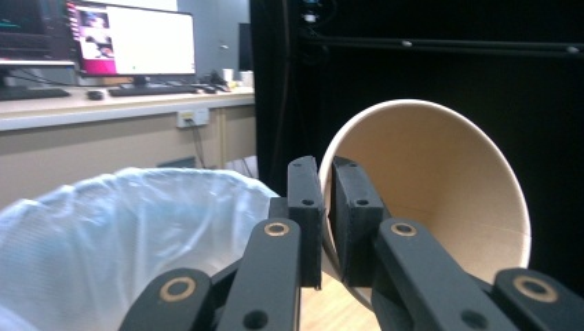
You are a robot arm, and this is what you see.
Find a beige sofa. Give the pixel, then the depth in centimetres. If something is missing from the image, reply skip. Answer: skip
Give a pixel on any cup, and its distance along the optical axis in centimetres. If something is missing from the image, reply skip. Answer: (441,186), 15.9 centimetres
